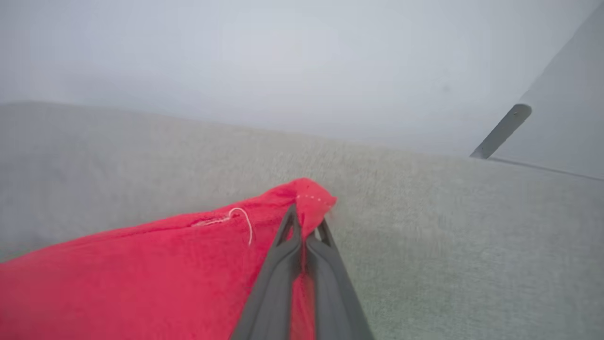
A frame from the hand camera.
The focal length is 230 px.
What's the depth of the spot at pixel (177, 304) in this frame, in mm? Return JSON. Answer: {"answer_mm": 168}
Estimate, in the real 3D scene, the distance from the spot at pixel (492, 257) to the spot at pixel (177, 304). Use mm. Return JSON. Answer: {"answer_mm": 252}
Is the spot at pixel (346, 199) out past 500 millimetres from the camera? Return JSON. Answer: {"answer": false}
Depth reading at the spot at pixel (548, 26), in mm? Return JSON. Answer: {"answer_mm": 240}
